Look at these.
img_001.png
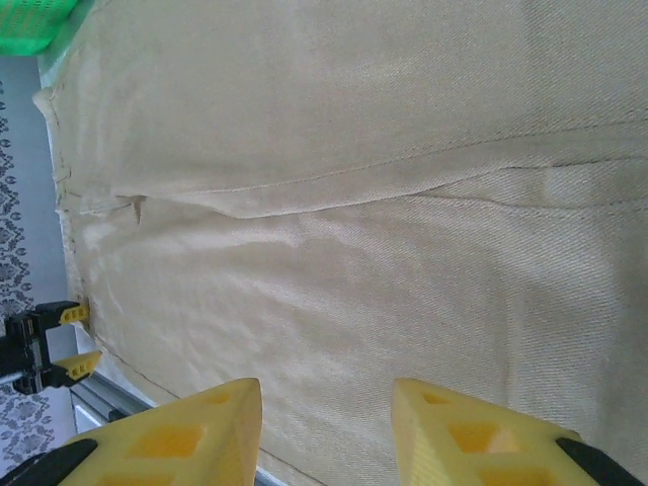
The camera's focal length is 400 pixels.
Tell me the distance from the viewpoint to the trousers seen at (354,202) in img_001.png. The depth is 23.3 cm.
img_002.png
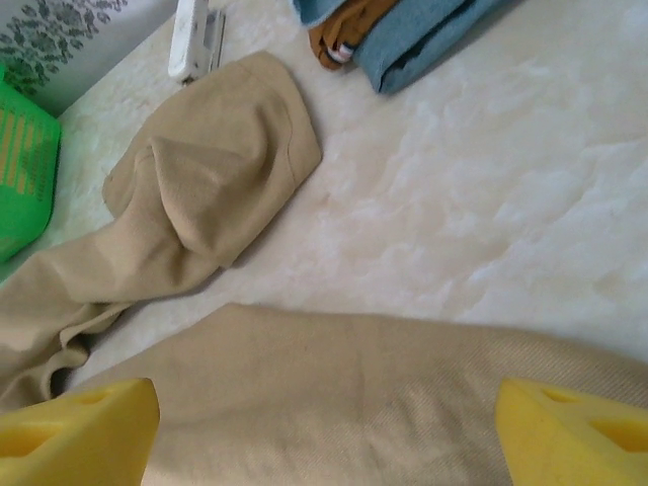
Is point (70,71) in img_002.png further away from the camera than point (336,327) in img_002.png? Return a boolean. True
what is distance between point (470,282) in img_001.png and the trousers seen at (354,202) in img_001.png Roughly 7.9 cm in a straight line.
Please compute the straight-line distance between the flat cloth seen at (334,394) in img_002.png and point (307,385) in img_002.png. 1.9 cm or so.
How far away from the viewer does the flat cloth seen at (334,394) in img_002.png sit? The flat cloth seen at (334,394) in img_002.png sits about 20.3 cm away.
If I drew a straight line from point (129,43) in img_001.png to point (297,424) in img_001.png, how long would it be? 39.5 cm
